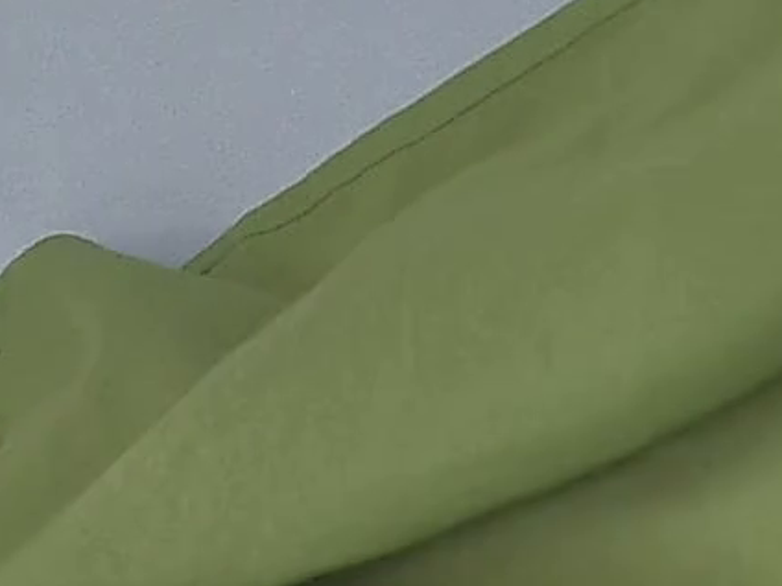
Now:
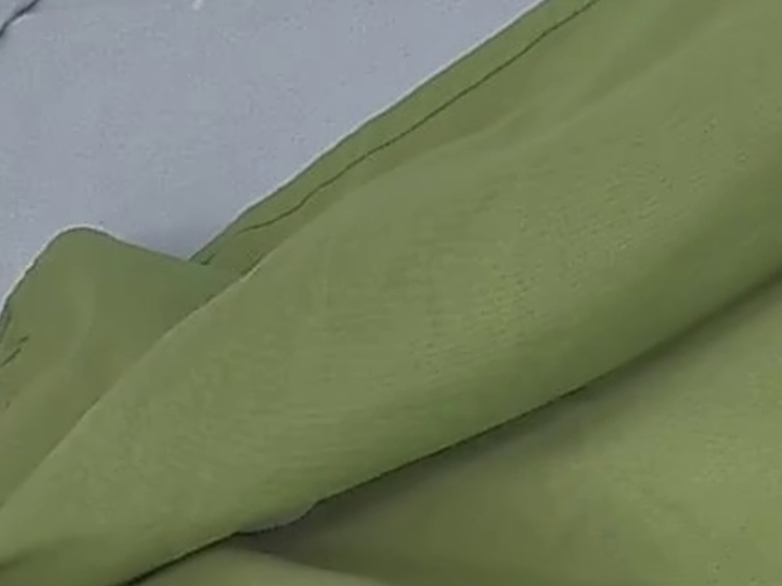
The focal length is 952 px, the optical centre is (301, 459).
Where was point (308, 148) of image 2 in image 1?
[318, 145]
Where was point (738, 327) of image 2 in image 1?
out of view
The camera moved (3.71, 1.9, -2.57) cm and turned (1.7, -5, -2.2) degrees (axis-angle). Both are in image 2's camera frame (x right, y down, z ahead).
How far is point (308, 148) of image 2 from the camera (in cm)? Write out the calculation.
In image 1: (318, 145)
Lens distortion: too large to triangulate
Depth by eye ≈ 36.5 cm
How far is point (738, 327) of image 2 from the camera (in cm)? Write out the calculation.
In image 1: out of view, so can't triangulate
Depth by eye ≈ 19.3 cm
